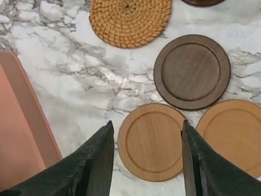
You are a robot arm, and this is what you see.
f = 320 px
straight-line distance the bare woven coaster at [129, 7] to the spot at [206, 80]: 13.5 centimeters
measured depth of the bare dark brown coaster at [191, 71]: 37.0 centimeters
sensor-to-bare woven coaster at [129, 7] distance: 40.4 centimeters
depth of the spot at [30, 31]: 45.0 centimeters
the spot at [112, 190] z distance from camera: 38.8 centimeters
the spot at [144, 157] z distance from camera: 37.4 centimeters
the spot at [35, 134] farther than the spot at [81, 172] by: 29.8 centimeters
